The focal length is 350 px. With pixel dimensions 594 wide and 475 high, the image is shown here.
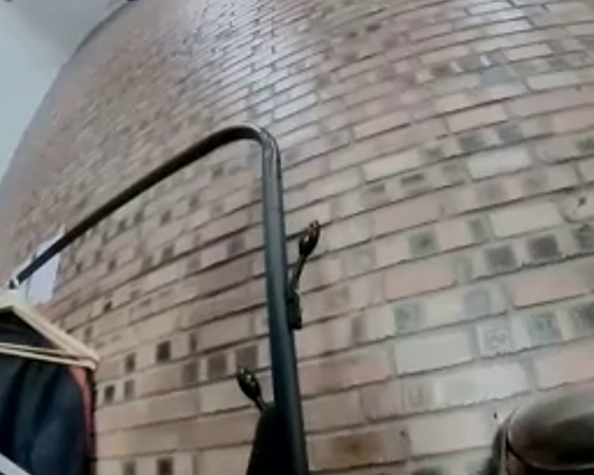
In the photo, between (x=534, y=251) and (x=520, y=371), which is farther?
(x=534, y=251)

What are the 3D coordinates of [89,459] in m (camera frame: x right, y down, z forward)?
(-0.502, 0.468, 0.650)

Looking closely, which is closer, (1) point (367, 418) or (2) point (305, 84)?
(1) point (367, 418)

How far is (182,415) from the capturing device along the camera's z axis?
2.011ft

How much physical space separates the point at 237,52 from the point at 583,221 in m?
1.247

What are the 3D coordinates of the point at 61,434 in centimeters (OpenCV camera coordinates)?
(-53.7, 38.6, 62.6)

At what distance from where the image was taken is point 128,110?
1.546 metres

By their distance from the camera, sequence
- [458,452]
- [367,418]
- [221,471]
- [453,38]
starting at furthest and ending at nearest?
[453,38], [221,471], [367,418], [458,452]

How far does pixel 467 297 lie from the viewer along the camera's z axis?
486 mm

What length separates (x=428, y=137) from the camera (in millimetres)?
690

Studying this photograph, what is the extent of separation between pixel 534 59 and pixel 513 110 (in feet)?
0.642

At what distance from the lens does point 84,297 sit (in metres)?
0.986

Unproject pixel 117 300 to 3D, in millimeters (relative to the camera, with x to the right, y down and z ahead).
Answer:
(-478, 143, 893)

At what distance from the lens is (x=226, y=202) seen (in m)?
0.858

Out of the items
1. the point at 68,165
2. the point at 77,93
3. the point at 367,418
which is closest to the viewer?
the point at 367,418

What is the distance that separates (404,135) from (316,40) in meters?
0.574

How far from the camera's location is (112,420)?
69.9 centimetres

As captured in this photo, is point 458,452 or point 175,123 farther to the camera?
point 175,123

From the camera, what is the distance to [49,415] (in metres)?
0.652

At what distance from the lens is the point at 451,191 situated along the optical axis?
1.969 ft

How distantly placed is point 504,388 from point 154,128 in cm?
133.5

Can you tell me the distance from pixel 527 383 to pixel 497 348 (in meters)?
0.066

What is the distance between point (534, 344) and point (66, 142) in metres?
2.259
